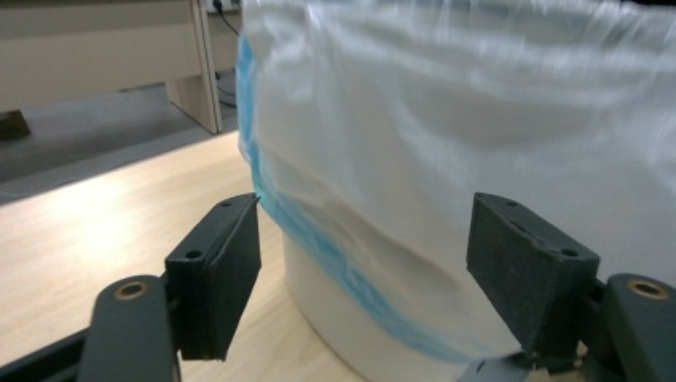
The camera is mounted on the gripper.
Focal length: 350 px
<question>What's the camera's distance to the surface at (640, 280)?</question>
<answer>2.5 inches</answer>
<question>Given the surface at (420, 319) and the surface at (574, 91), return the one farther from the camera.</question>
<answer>the surface at (420, 319)</answer>
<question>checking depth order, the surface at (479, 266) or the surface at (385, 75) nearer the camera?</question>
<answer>the surface at (479, 266)</answer>
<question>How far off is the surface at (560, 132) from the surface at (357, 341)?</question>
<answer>7.4 inches</answer>
